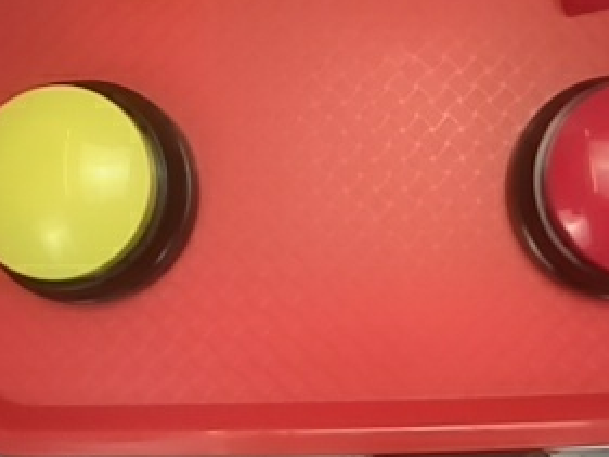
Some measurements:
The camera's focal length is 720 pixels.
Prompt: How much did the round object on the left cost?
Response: I can't tell its price from a photo.

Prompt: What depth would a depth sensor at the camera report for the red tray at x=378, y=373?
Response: It's roughly 277 mm from the lens.

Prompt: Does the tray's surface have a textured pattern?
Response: Yes, a woven-looking pattern is visible on its surface.

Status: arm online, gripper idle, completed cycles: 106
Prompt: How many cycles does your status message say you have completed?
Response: 106 cycles

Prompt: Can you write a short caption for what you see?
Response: Two round, dome-topped buttons with black bases sit apart on a textured red tray.

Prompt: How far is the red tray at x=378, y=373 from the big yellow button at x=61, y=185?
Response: roughly 135 mm

